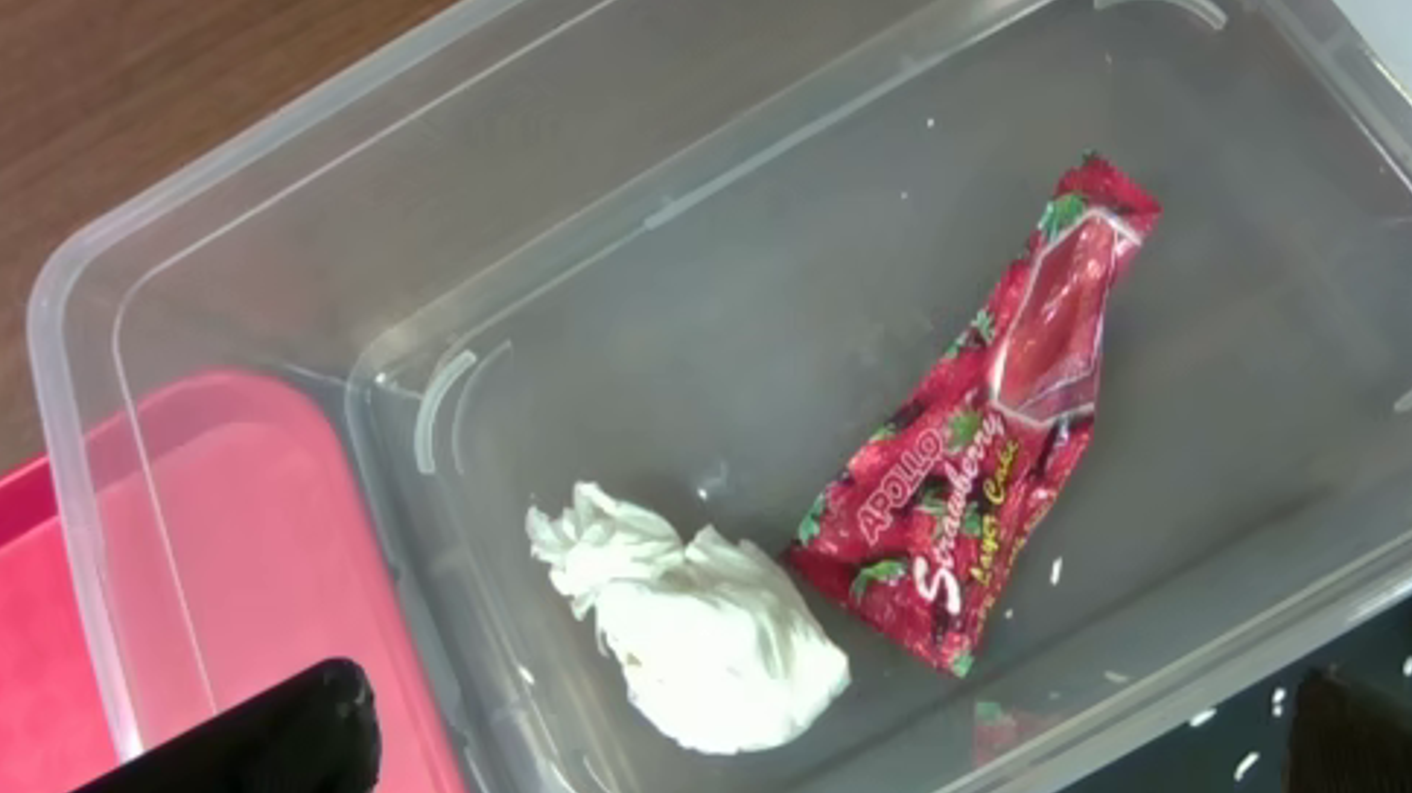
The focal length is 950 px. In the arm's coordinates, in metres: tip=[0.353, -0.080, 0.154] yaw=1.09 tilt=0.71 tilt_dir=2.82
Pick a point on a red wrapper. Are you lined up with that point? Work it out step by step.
Red wrapper: at (917, 526)
Spot straight below the gripper: (911, 656)
Error right in the picture ≈ 0.002 m
Error up in the picture ≈ 0.033 m
Picture right, in the arm's axes = (cos(yaw), sin(yaw)) = (cos(1.09), sin(1.09)) = (0.462, 0.887)
Picture up, in the arm's axes = (-sin(yaw), cos(yaw)) = (-0.887, 0.462)
Move = error right × picture right + error up × picture up = 0.002 × (0.462, 0.887) + 0.033 × (-0.887, 0.462) = (-0.028, 0.017) m
New position = tip + move = (0.353, -0.080) + (-0.028, 0.017) = (0.325, -0.063) m
Length of the move = √((-0.028)² + 0.017²) = 0.033 m
Lined up (within 0.02 m)? 0.033 ≥ 0.02, so no
